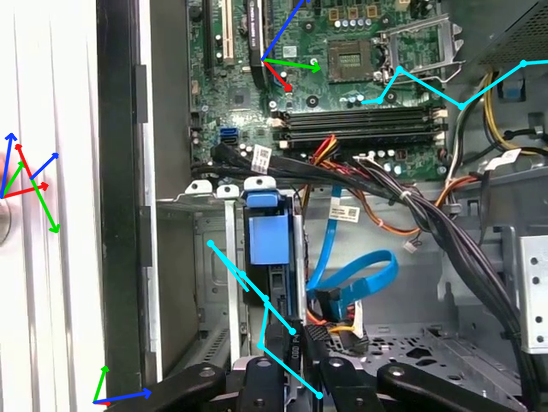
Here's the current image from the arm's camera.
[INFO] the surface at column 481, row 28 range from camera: 0.275 metres.
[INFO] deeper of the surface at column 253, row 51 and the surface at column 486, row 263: The surface at column 253, row 51.
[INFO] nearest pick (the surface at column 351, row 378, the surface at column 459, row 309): The surface at column 351, row 378.
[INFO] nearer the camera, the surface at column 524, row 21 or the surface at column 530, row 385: The surface at column 530, row 385.
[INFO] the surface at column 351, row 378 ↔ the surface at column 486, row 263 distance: 0.175 metres.
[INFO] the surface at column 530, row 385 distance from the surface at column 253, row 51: 0.288 metres.
